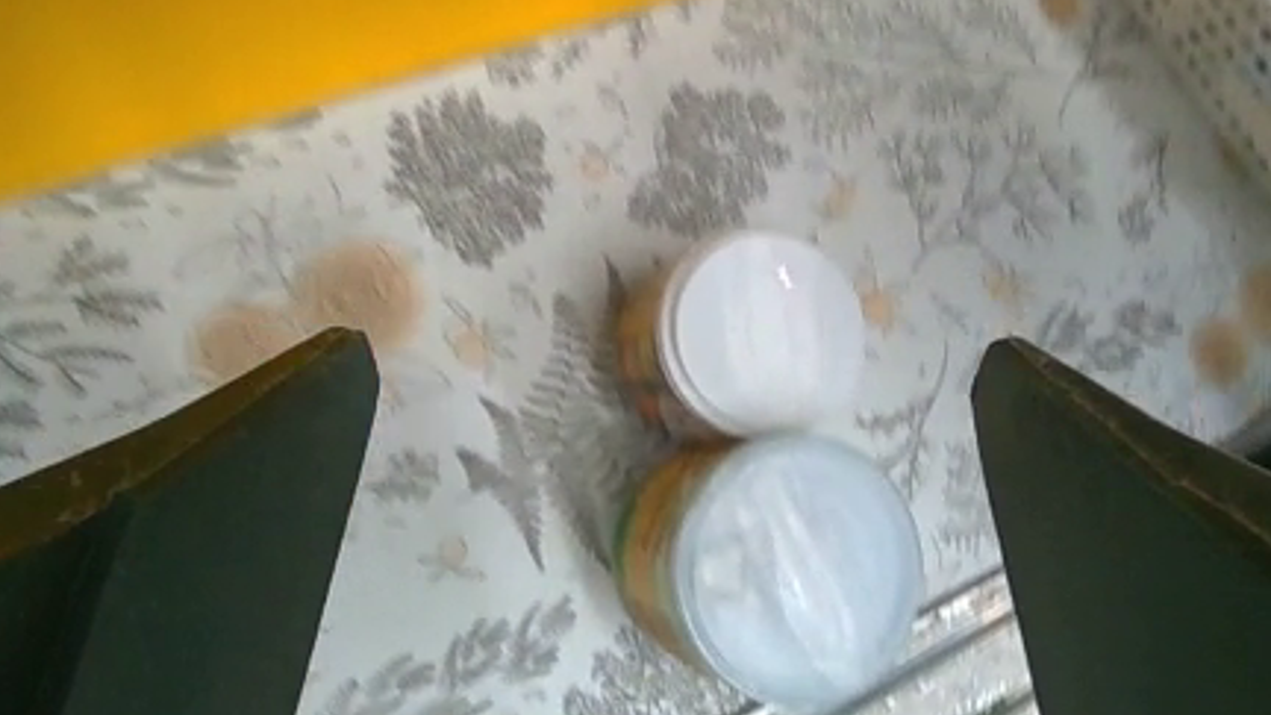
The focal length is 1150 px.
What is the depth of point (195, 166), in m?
0.383
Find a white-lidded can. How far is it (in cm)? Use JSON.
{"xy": [745, 339], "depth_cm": 34.7}
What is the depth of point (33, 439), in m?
0.351
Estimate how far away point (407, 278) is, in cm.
39.6
